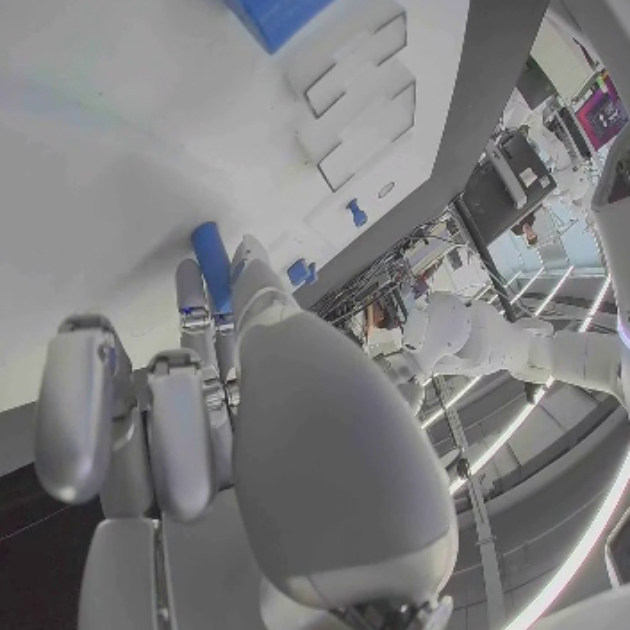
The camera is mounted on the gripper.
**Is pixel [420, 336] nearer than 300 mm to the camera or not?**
No.

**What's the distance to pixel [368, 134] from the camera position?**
It's roughly 129 mm from the lens.

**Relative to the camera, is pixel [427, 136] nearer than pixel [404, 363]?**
Yes.

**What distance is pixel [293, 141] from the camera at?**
It's 125 mm away.

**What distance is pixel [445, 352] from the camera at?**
Somewhere near 348 mm.

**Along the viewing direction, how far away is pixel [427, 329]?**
Estimated at 352 mm.

